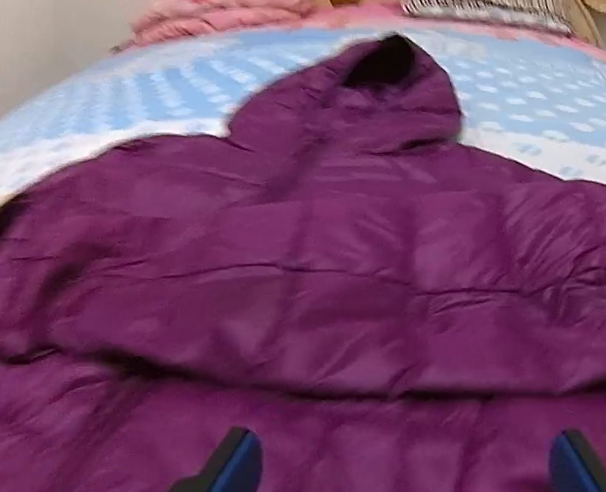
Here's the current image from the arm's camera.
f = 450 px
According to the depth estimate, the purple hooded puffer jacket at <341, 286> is 21.6cm from the camera.
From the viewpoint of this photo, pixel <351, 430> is 15.1cm away.
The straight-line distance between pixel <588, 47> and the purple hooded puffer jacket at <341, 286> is 123.7cm.
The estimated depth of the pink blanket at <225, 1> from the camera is 125.5cm.
